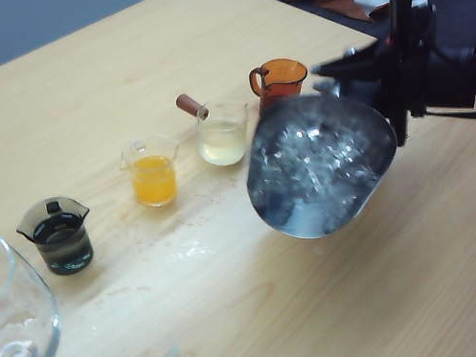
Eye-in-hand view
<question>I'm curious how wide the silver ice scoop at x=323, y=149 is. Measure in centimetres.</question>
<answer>around 10.9 centimetres</answer>
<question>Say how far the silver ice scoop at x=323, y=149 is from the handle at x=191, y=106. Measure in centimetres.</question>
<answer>around 21.4 centimetres</answer>
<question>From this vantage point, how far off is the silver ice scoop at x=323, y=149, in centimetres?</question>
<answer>around 38.2 centimetres</answer>
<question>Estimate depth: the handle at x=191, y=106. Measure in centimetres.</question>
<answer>around 54.4 centimetres</answer>
